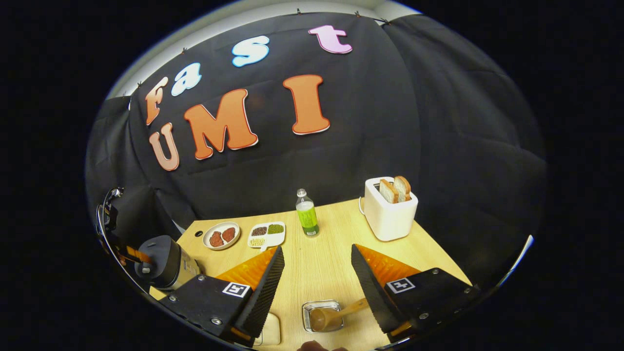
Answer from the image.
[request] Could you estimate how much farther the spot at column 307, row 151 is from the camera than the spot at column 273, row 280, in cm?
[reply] 58.3
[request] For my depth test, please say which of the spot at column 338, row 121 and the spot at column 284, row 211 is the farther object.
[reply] spot at column 284, row 211
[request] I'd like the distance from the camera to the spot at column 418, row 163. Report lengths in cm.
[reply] 73.9
